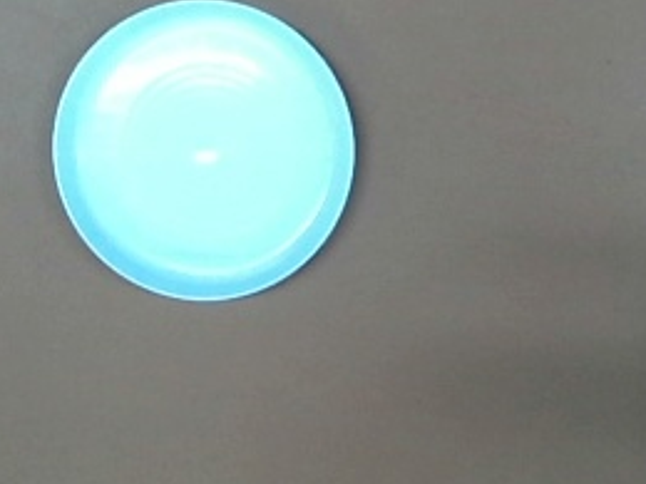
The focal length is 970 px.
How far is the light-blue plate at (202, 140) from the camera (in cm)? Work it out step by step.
Real size ≈ 18.7 cm
Opposite edges: (53, 150), (354, 150)
Apparent size = 354 − 53 = 301 px
Distance = focal length × real size ÷ apparent size = 970 × 18.7 ÷ 301 = 60.3 cm
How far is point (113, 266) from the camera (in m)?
0.600
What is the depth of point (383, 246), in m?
0.618
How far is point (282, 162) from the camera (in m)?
0.607
